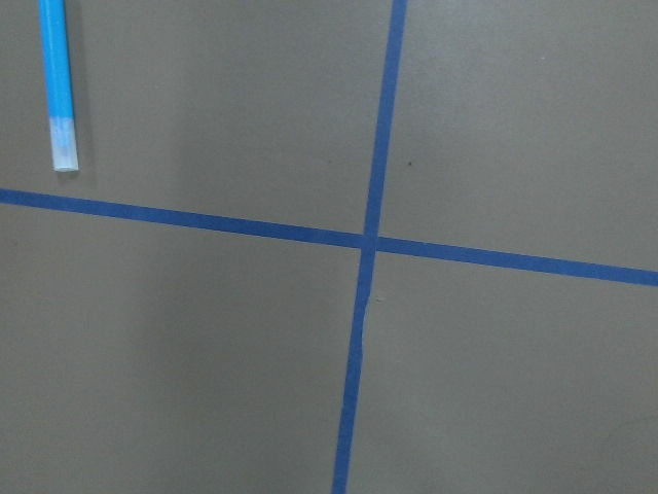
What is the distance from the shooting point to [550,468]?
0.33m

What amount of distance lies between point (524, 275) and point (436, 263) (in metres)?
0.06

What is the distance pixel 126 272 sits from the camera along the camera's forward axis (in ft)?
1.09

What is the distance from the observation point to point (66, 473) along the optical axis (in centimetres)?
33.6

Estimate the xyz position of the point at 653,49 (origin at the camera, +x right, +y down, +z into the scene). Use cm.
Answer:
(22.0, -13.2, 31.9)

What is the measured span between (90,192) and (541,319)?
32.5 cm

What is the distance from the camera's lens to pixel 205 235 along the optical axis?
1.087 ft

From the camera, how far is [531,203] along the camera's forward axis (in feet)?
1.06

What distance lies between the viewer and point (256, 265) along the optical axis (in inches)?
13.00

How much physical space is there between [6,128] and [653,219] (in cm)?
45.4

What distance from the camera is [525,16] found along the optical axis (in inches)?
12.68

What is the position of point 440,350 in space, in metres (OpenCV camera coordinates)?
(0.077, 0.072, 0.326)

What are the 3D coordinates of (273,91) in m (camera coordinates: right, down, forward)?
(-0.038, -0.107, 0.328)

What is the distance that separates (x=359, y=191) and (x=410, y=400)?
0.15 metres

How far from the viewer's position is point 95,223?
33.4 cm

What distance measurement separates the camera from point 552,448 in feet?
1.06

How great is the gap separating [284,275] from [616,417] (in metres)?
0.25

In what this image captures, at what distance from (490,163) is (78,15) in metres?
0.31
